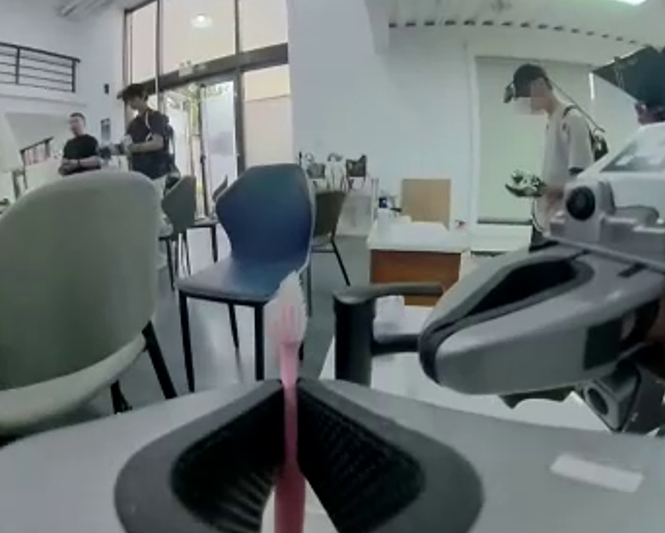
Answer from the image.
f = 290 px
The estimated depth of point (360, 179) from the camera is 10.8 feet.
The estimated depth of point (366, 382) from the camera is 1.0 feet.
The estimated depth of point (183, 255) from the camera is 7.9 feet.
